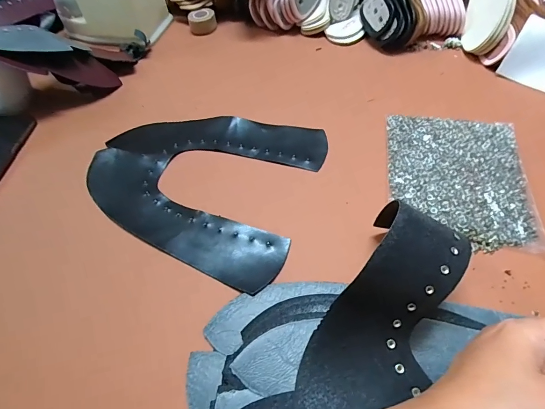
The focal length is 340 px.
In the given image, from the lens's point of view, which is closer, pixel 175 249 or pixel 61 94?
pixel 175 249

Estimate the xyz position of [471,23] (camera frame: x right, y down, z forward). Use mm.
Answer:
(310, -281, 531)

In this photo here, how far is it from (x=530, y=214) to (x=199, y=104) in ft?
1.411

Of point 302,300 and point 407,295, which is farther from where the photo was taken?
point 302,300

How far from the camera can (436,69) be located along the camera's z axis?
51.3cm

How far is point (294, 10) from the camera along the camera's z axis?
1.873 ft

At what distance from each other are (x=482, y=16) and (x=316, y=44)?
0.821ft

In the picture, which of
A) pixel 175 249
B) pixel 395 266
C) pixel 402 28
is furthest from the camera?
pixel 402 28

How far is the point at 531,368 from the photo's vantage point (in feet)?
0.594

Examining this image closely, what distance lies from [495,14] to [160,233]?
55.1cm

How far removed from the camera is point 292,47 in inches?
22.72

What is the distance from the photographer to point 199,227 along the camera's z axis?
1.178 feet

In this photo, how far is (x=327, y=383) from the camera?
24.5cm

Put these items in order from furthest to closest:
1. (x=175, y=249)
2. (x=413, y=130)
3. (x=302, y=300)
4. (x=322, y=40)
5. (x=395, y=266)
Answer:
(x=322, y=40) → (x=413, y=130) → (x=175, y=249) → (x=302, y=300) → (x=395, y=266)

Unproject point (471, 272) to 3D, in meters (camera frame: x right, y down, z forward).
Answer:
(0.185, 0.063, 0.316)

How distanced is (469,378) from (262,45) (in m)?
0.555

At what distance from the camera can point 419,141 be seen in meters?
0.402

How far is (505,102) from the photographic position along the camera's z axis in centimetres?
45.6

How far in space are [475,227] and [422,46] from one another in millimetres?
350

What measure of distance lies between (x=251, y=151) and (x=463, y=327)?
29.0 cm

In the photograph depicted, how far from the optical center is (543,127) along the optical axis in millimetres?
426

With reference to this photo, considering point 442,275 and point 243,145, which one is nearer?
point 442,275

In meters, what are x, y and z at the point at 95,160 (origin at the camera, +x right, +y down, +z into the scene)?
(-0.232, -0.058, 0.448)
